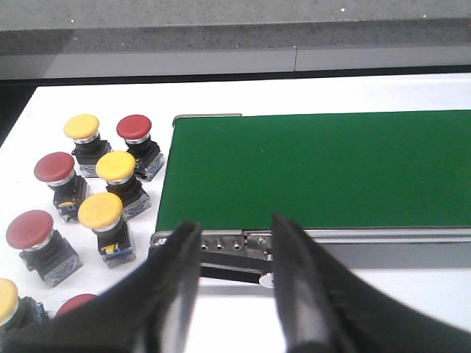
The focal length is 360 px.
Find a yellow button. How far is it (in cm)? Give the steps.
Location: (100, 210)
Opposite edges: (78, 214), (122, 206)
Apparent span = √((122 − 78)² + (214 − 206)²) = 45 px
Physical span ≈ 3.8 cm
Depth = focal length × physical span / apparent span = 360 × 3.8 / 45 = 30.4 cm
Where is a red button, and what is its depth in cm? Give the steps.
Location: (134, 127)
Opposite edges: (116, 128), (151, 128)
Apparent span = 151 − 116 = 35 px
Physical span ≈ 3.7 cm
Depth = focal length × physical span / apparent span = 360 × 3.7 / 35 = 38.1 cm
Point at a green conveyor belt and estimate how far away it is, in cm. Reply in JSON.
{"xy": [309, 169], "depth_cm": 35.3}
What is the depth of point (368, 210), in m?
0.318
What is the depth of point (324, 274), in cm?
8.1
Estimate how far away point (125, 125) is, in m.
0.399
